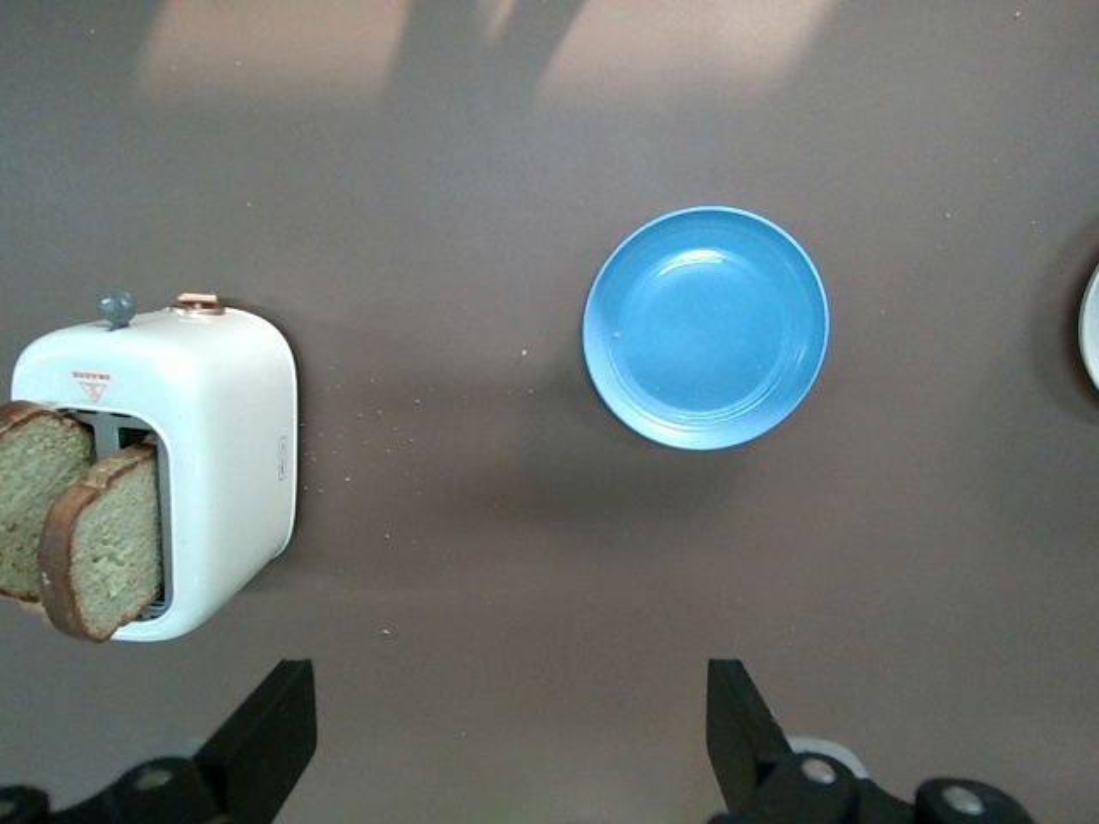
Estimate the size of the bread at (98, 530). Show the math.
Actual span: about 10.9 cm
Edges: (95, 465), (105, 640)
Span in the image = sqrt((105 - 95)^2 + (640 - 465)^2) = 175 px
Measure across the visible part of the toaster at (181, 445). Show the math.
Actual span: about 22.2 cm
Edges: (122, 302), (239, 586)
Span in the image = sqrt((239 - 122)^2 + (586 - 302)^2) = 307 px
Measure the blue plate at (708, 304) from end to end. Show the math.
Actual span: about 19.9 cm
Edges: (617, 416), (793, 240)
Span in the image = sqrt((793 - 617)^2 + (416 - 240)^2) = 249 px
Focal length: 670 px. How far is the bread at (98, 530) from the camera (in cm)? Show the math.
Depth = focal length * actual span / span in the image = 670 * 10.9 / 175 = 41.7 cm
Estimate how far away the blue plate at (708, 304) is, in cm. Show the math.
Depth = focal length * actual span / span in the image = 670 * 19.9 / 249 = 53.5 cm
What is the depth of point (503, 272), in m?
0.558
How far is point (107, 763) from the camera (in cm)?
69.1
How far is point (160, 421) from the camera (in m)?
0.425
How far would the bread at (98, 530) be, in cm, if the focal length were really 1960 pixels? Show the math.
Depth = focal length * actual span / span in the image = 1960 * 10.9 / 175 = 122.1 cm
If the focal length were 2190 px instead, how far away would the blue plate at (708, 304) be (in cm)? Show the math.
Depth = focal length * actual span / span in the image = 2190 * 19.9 / 249 = 175.0 cm
